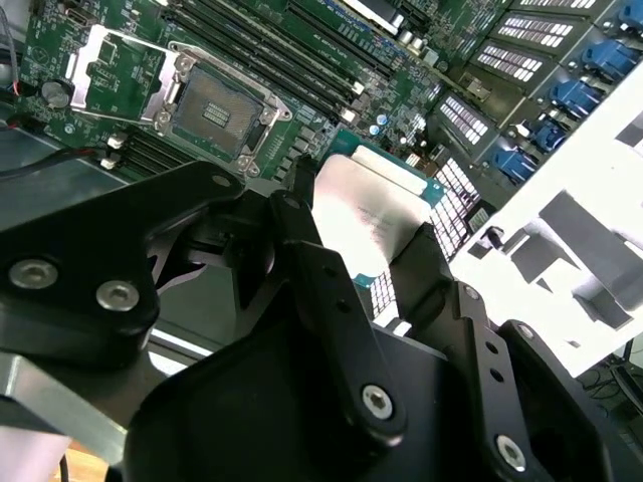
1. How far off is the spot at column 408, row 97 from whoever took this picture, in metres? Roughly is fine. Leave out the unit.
0.30
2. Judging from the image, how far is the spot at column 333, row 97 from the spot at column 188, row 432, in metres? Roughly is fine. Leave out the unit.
0.28
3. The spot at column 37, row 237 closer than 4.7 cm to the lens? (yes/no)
no
